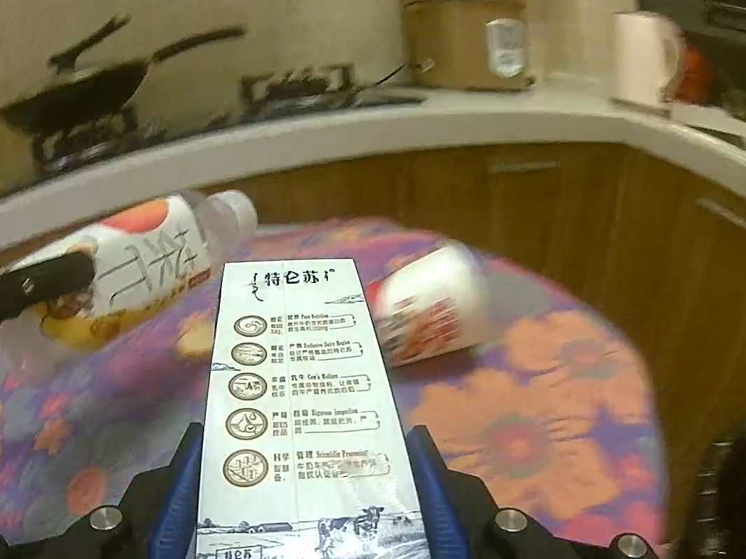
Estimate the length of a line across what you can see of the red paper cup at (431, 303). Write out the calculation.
Real size ≈ 6.0 cm
Edges: (418, 257), (445, 353)
Apparent size = √((445 − 418)² + (353 − 257)²) = 100 px
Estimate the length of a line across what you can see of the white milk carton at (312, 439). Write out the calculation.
Real size ≈ 5.2 cm
Edges: (203, 447), (404, 434)
Apparent size = √((404 − 203)² + (447 − 434)²) = 201 px
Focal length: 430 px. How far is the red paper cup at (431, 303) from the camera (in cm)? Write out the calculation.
Depth = focal length × real size / apparent size = 430 × 6.0 / 100 = 25.8 cm
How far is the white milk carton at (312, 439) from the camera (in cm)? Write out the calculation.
Depth = focal length × real size / apparent size = 430 × 5.2 / 201 = 11.1 cm
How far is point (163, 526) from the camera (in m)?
0.076
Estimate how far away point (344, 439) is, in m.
0.109
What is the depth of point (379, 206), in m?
0.580
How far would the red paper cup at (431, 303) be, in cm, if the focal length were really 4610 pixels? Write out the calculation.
Depth = focal length × real size / apparent size = 4610 × 6.0 / 100 = 276.6 cm
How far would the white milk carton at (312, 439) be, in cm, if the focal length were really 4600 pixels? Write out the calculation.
Depth = focal length × real size / apparent size = 4600 × 5.2 / 201 = 119.0 cm
